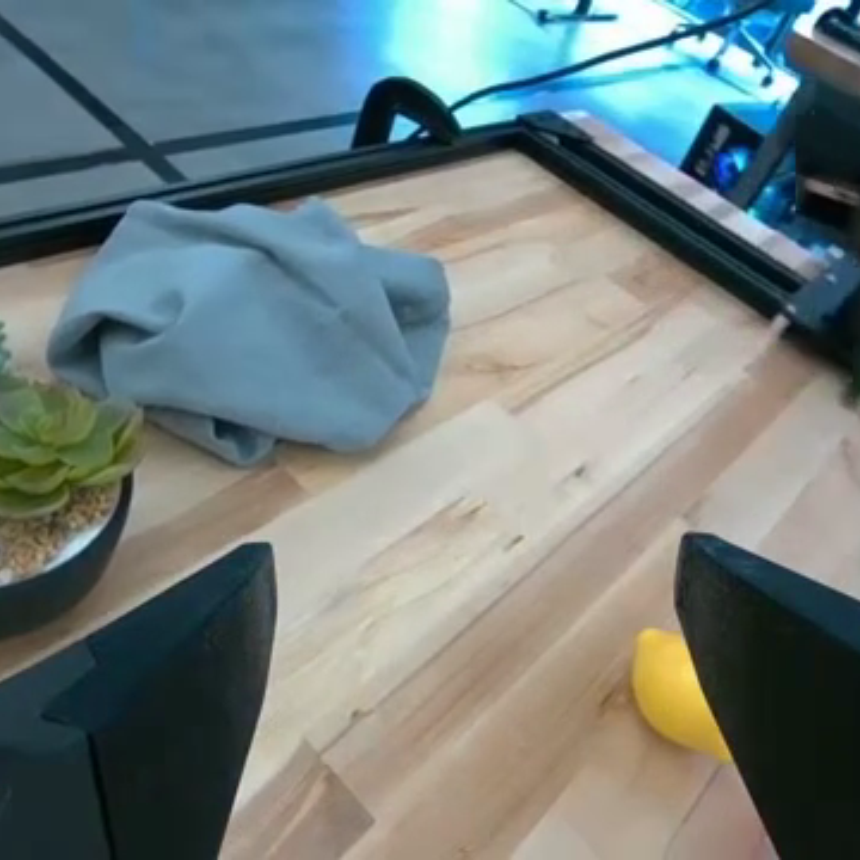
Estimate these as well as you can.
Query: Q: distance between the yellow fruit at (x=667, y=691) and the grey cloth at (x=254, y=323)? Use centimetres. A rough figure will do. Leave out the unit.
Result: 26
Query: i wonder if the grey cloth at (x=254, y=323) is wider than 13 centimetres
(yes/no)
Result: yes
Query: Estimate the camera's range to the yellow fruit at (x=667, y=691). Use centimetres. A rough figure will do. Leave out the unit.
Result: 34
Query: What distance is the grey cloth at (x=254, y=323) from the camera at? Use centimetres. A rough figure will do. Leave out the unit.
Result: 39
